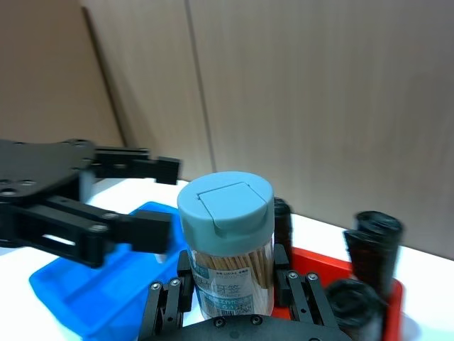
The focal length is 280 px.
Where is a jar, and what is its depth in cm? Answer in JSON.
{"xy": [225, 207], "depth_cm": 12.0}
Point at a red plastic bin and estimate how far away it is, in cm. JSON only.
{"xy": [331, 269], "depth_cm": 36.7}
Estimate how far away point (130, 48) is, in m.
0.689
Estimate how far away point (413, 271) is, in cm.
42.3
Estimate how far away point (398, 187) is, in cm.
43.4
